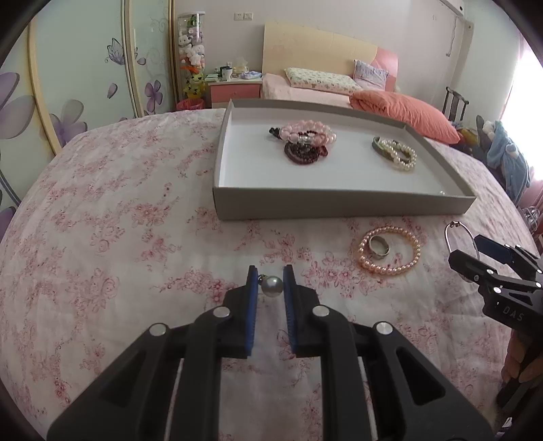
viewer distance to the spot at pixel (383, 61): 1.47 m
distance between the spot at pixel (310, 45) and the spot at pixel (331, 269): 2.15 m
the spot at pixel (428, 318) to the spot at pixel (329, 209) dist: 0.13 m
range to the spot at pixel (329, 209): 0.16 m
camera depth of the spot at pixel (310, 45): 1.42 m
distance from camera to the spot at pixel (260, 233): 0.16 m
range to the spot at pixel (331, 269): 0.14 m
